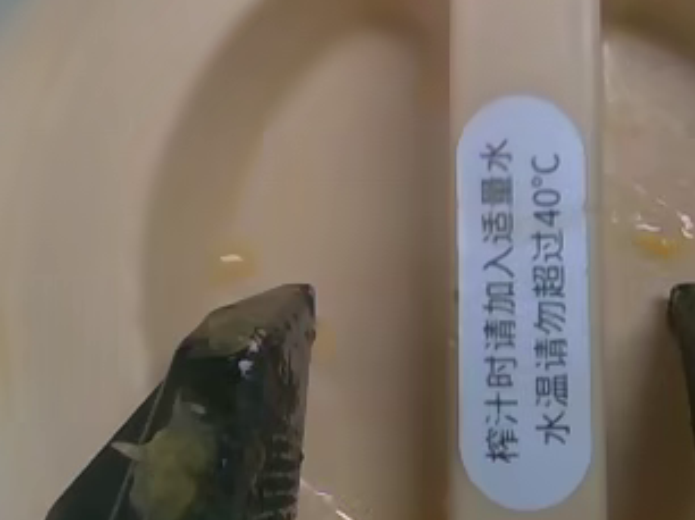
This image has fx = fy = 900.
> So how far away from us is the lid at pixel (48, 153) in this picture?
Estimated at 11.0 cm.
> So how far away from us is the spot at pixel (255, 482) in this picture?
Estimated at 7.9 cm.
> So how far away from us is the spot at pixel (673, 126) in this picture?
Estimated at 10.4 cm.
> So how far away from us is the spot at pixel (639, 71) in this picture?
Estimated at 10.6 cm.
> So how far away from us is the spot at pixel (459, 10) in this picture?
Estimated at 9.5 cm.
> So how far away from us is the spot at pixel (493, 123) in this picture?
Estimated at 9.2 cm.
